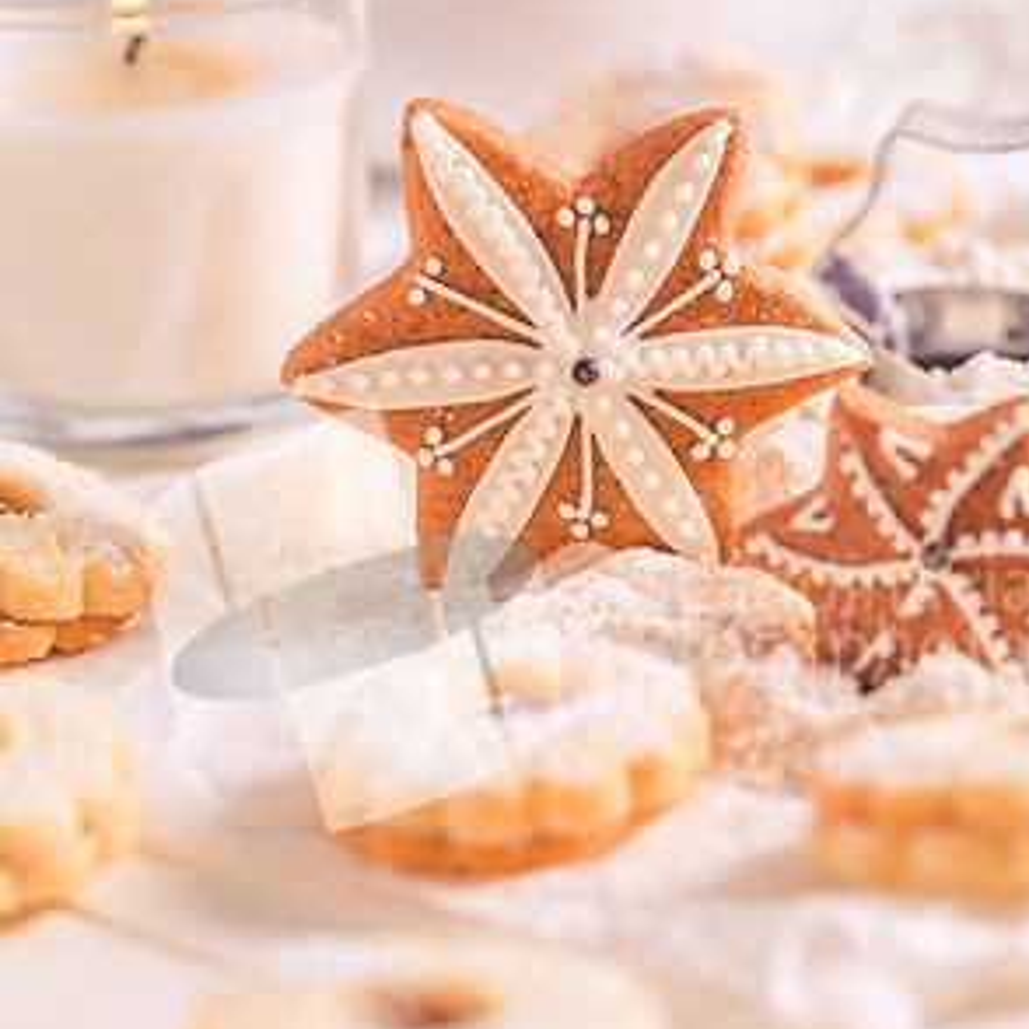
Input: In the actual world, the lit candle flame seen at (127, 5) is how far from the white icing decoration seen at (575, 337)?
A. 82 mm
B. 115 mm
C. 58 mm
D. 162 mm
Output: B.
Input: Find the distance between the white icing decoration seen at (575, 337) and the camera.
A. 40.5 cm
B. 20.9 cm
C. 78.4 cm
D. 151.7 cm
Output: A.
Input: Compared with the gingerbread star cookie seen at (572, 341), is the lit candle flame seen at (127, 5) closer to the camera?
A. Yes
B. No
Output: B.
